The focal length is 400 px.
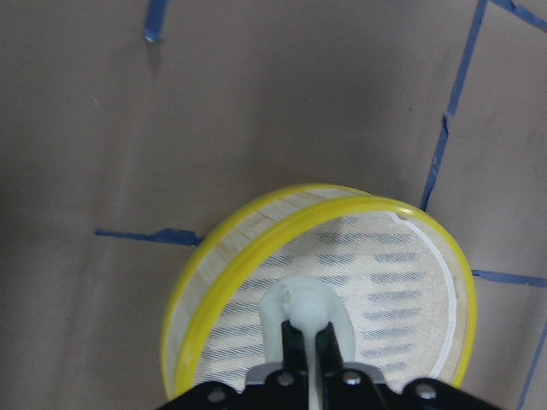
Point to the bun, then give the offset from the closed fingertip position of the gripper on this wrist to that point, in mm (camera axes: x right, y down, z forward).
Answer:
[301,302], offset (-3, -20, -8)

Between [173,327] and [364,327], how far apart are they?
132 mm

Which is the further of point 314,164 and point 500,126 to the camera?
point 500,126

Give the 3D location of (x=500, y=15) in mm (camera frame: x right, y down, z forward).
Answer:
(191, -162, 335)

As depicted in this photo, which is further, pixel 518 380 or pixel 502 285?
pixel 518 380

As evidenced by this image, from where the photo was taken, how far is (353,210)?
227mm

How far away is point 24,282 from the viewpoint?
226mm

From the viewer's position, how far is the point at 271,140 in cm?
27.1

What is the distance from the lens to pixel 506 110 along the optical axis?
0.36m

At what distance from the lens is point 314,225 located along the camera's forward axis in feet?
0.71

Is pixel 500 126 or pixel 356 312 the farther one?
pixel 500 126

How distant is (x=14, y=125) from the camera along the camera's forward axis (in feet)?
0.69

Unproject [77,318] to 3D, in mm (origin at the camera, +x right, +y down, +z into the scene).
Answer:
(-121, 68, 241)

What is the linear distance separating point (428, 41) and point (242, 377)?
0.28 meters

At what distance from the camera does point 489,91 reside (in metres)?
0.35

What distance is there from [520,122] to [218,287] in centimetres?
33.2

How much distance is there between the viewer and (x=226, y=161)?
10.27 inches

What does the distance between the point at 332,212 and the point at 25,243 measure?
0.17 meters
